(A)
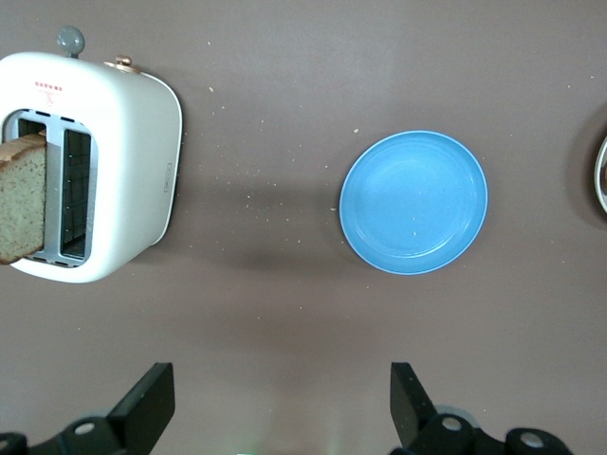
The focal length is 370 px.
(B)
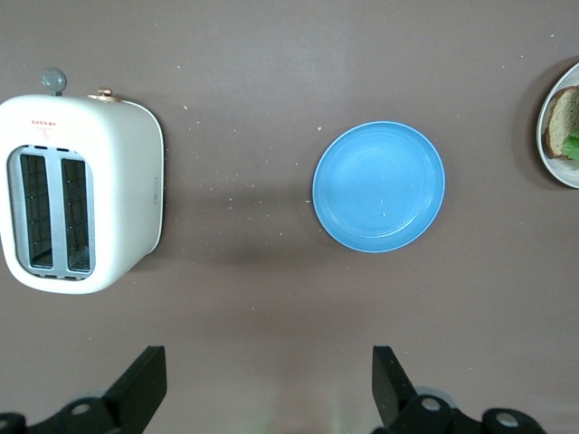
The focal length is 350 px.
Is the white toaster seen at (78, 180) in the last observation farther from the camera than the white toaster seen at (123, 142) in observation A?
Yep.
